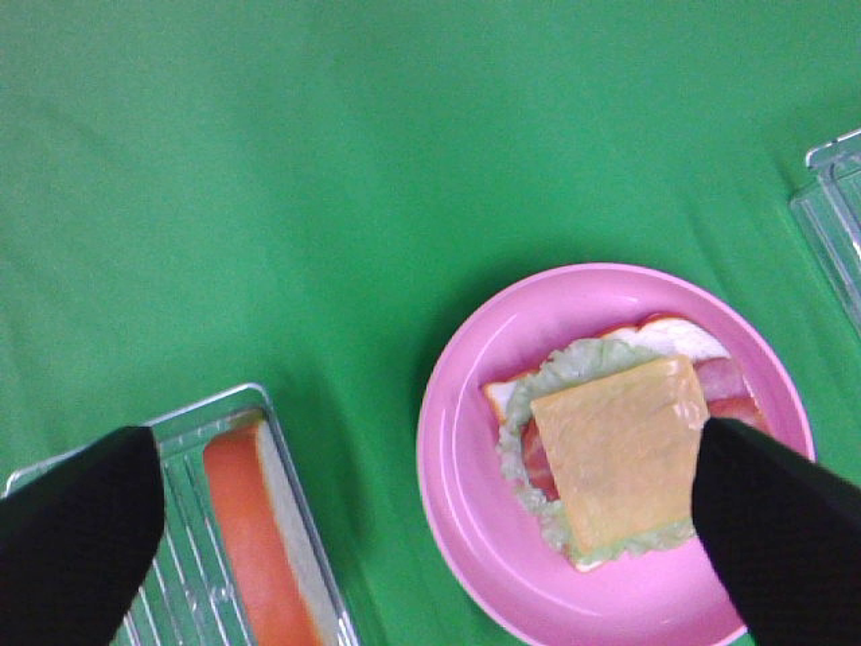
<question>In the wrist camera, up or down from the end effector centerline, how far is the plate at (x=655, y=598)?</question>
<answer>In the eye-in-hand camera, the up/down gap between the gripper's aim and the plate is 20.4 centimeters down.</answer>
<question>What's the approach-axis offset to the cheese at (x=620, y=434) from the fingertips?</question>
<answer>To be level with the cheese at (x=620, y=434), the gripper must still advance 19.5 centimeters.</answer>
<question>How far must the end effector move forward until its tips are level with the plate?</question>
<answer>The approach depth from the fingertips to the plate is about 17.1 centimeters.</answer>
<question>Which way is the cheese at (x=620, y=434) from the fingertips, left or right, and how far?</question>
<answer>The left/right gap between the gripper fingers and the cheese at (x=620, y=434) measures 10.3 centimeters right.</answer>
